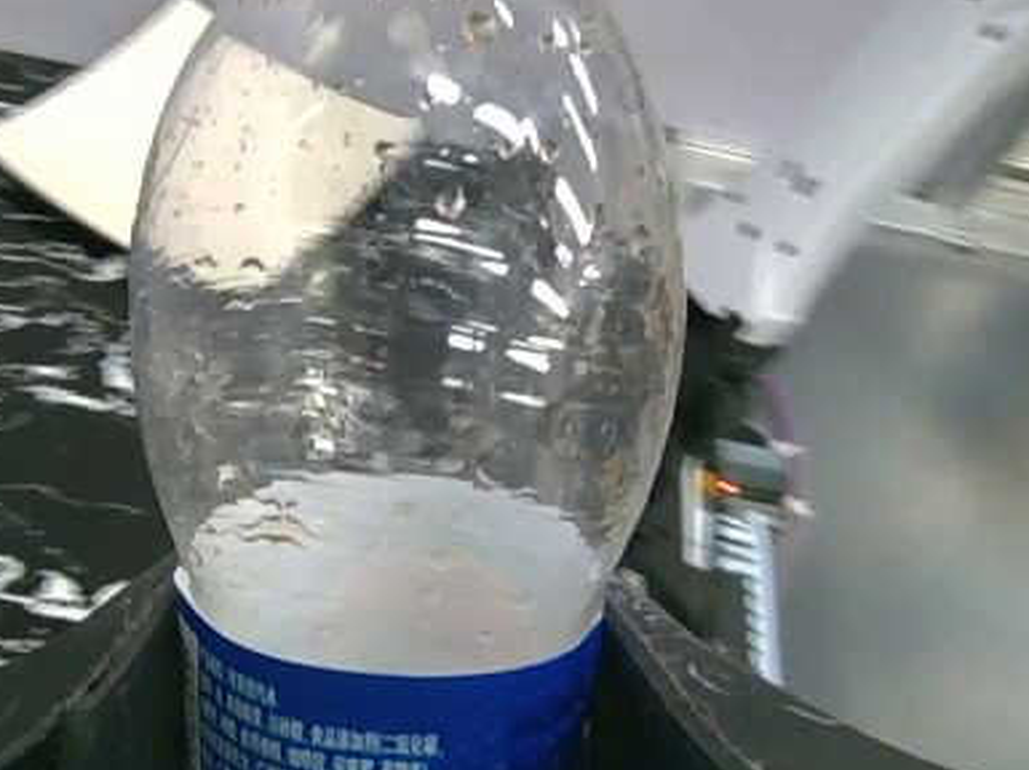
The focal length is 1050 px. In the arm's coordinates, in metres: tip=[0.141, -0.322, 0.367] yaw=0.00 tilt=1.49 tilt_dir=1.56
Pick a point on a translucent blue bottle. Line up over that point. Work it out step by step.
Translucent blue bottle: at (404, 258)
Going straight down, the gripper lands at: (399, 583)
Error right in the picture ≈ -0.008 m
Error up in the picture ≈ -0.004 m
Picture right, in the arm's axes = (cos(yaw), sin(yaw)) = (cos(0.00), sin(0.00)) = (1.000, 0.000)
Picture up, in the arm's axes = (-sin(yaw), cos(yaw)) = (0.000, 1.000)
Move = error right × picture right + error up × picture up = -0.008 × (1.000, 0.000) + (-0.004) × (0.000, 1.000) = (-0.008, -0.004) m
Target = tip + move = (0.141, -0.322) + (-0.008, -0.004) = (0.133, -0.326) m
Distance to move = √((-0.008)² + (-0.004)²) = 0.009 m
Lined up to begin with (within 0.02 m)? 0.009 < 0.02, so yes
